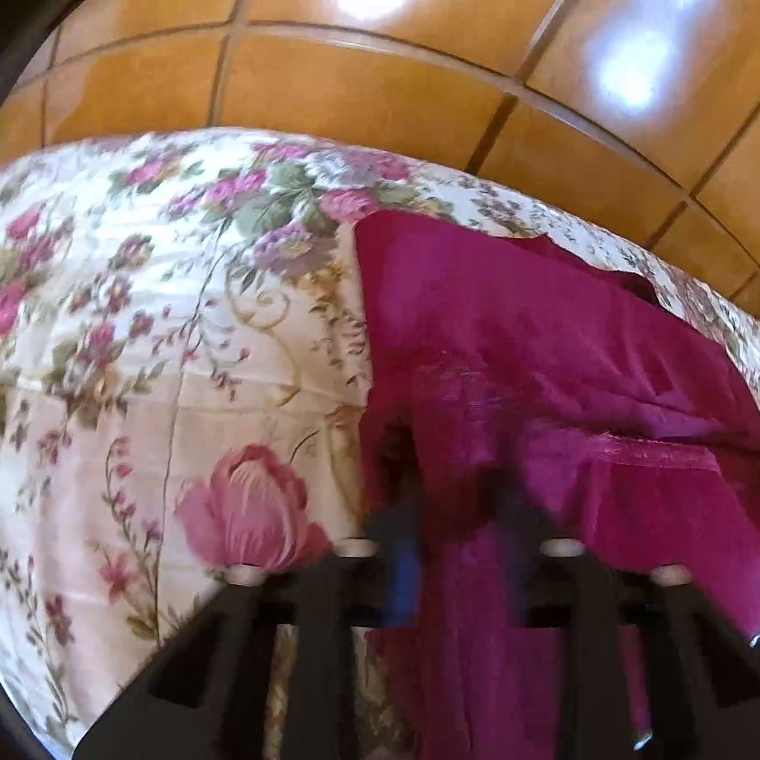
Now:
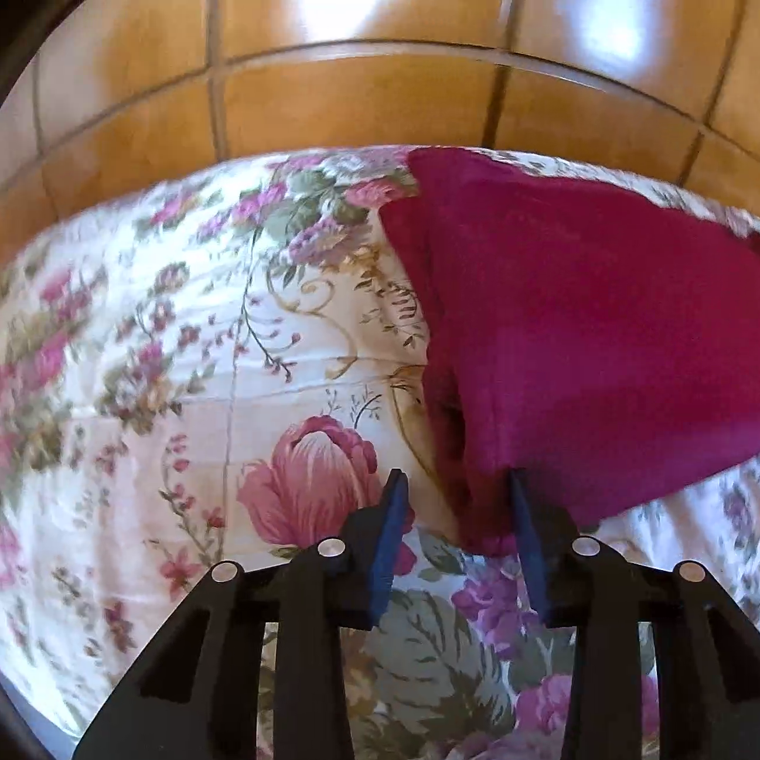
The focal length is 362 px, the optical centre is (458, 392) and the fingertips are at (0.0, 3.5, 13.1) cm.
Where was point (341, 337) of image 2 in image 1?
[288, 363]
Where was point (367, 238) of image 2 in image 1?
[331, 256]
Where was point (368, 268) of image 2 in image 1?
[327, 292]
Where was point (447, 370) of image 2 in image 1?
[393, 418]
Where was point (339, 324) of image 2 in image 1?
[288, 348]
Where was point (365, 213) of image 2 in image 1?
[335, 226]
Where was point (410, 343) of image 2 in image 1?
[353, 382]
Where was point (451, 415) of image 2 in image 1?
[385, 463]
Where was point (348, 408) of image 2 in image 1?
[287, 441]
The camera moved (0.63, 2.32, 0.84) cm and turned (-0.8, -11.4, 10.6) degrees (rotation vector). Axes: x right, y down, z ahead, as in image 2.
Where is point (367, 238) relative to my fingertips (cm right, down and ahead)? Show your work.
Match in image 1: (331, 256)
Lens distortion: too large to triangulate
Depth by eye ~ 23.0 cm
Right of the camera ~ -6.4 cm
Down from the camera ~ -10.7 cm
From the fingertips = (right, down, depth) - fingertips = (-6.4, -10.7, 23.0) - (0.0, 3.5, 13.1) = (-6.4, -14.2, 9.9) cm
Between the fingers? no
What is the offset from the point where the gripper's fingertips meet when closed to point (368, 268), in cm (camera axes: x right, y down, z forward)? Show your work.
Match in image 1: (327, 292)
Lens distortion: small
With the camera's turn undone = (327, 292) rotated by (0.8, 11.4, -10.6) degrees = (388, 310)
Disparity in y = 310 - 268 = 42 px
Pixels from centre = 310 - 392 = -82 px
Depth = (focal length * move down - pixels from centre * move ahead) / disparity = (362 * 2.32 - (-82) * 0.84) / 42 = (839.84 - (-68.88)) / 42 = 908.72 / 42 = 21.6 cm
Right of the camera ~ -5.8 cm
Down from the camera ~ -7.9 cm
From the fingertips = (right, down, depth) - fingertips = (-5.8, -7.9, 21.6) - (0.0, 3.5, 13.1) = (-5.8, -11.4, 8.5) cm
Between the fingers? no
